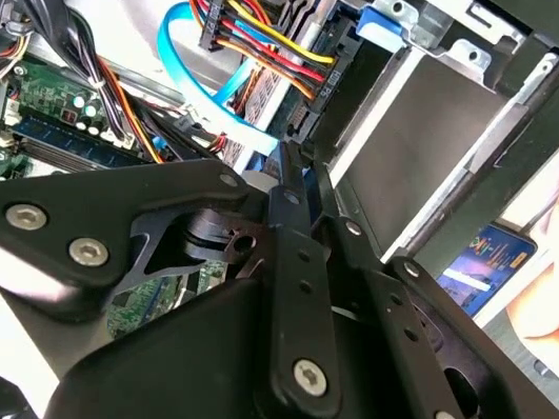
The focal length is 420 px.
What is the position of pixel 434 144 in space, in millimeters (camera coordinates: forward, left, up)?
(226, -83, 35)

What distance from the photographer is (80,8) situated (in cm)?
27.6

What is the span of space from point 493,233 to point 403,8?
0.310 meters

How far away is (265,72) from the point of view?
218 mm

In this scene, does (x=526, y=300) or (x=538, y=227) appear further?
(x=526, y=300)

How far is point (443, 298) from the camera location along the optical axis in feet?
0.366

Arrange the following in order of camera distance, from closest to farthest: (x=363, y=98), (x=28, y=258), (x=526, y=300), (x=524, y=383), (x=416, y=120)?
(x=28, y=258), (x=524, y=383), (x=363, y=98), (x=416, y=120), (x=526, y=300)

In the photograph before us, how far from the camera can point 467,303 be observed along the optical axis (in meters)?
0.442

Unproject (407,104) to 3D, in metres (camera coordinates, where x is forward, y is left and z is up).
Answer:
(0.272, -0.083, 0.068)

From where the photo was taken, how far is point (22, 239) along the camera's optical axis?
6.5 cm

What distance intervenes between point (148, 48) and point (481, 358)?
0.284 meters

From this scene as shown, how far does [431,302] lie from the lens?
0.108 m

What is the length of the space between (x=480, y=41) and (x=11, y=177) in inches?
12.86

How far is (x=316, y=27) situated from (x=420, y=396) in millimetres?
134

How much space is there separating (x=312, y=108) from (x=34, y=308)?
0.391 feet

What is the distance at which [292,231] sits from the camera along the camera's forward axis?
3.96 inches

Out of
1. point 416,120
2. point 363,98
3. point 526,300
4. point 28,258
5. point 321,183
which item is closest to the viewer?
point 28,258

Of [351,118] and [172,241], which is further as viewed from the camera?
[351,118]

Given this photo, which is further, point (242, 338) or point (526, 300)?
point (526, 300)

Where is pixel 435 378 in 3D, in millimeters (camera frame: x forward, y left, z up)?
(76, -28, -30)

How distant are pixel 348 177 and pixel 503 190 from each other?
0.153 meters

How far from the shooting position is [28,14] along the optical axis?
0.194 meters

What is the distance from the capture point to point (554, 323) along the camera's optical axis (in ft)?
1.665
